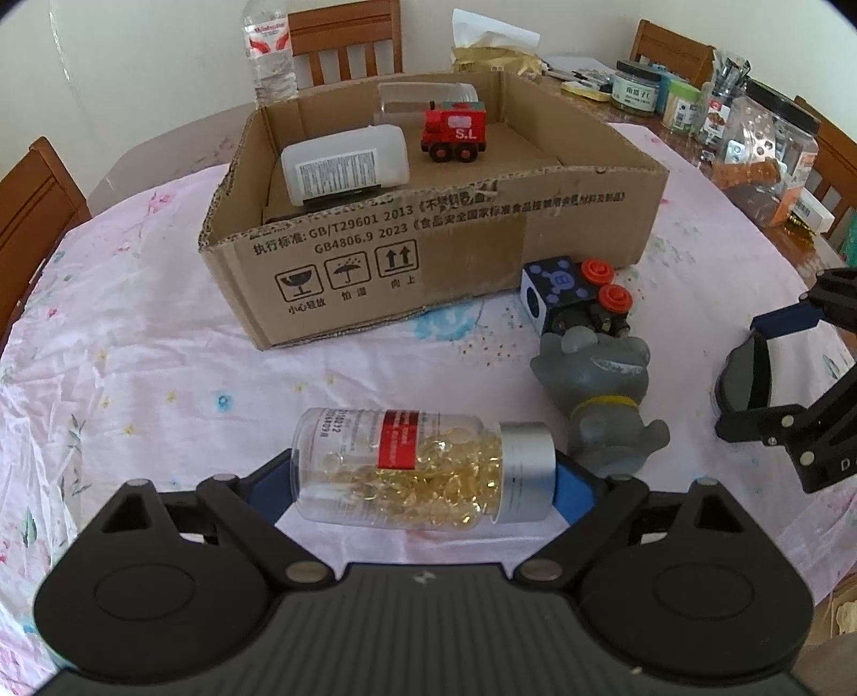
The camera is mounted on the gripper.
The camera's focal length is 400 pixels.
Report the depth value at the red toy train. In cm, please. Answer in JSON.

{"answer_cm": 28.1}

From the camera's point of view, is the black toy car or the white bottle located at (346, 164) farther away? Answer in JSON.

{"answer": "white bottle"}

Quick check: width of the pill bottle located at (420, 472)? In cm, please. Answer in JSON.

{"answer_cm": 4.0}

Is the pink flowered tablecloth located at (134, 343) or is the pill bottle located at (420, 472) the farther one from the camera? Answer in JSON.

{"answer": "pink flowered tablecloth"}

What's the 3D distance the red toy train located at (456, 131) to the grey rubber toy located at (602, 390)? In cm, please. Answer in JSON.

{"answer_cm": 23.8}

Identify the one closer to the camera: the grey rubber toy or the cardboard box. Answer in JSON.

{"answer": "grey rubber toy"}

